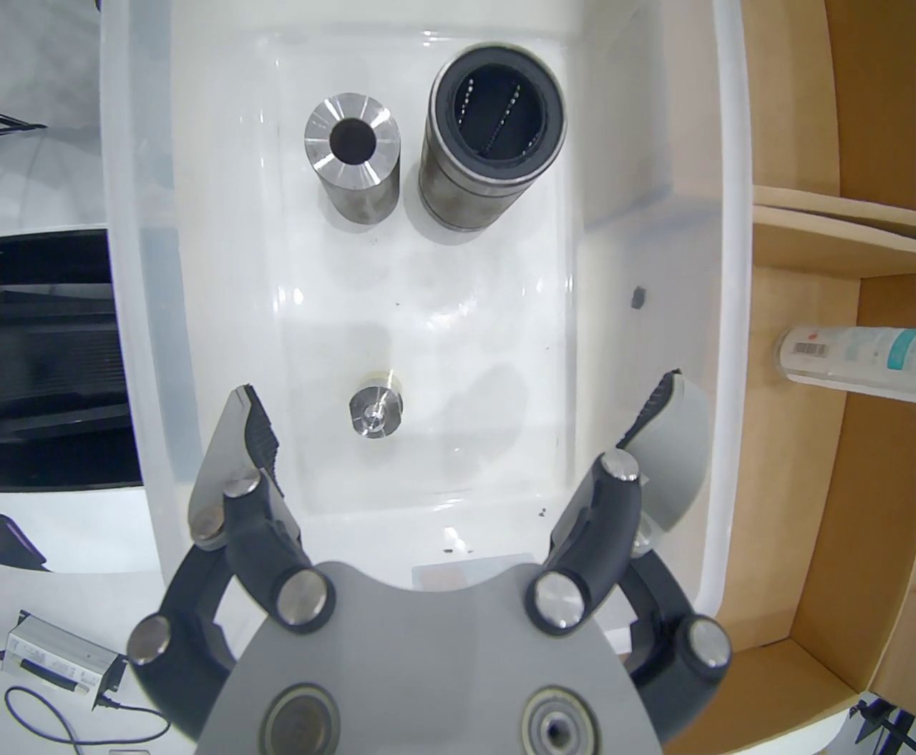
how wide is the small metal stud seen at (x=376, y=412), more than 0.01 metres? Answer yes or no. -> Yes
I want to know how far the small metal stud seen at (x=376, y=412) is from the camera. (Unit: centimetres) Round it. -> 15 centimetres
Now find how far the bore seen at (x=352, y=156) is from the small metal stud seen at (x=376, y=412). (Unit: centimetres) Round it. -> 11 centimetres
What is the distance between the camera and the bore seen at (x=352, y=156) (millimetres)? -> 141 millimetres
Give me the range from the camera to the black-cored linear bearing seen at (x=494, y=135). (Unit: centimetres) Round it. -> 15 centimetres
